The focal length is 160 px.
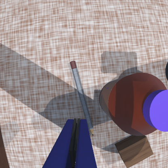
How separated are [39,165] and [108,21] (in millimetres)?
302

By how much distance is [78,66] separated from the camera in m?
0.278

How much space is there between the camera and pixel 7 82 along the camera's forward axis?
0.277 meters

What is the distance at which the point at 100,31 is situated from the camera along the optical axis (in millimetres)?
280

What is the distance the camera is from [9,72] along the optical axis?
0.911 ft

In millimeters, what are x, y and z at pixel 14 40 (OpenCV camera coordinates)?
(-134, -83, 280)

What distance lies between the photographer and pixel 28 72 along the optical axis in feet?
0.910

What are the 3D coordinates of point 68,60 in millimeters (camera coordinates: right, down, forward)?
(-27, -42, 278)

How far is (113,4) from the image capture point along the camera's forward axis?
283 mm

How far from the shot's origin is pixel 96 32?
280 millimetres

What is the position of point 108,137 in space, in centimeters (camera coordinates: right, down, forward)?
(4.3, 9.6, 27.3)

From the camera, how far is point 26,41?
0.280 metres

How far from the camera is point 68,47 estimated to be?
0.916ft
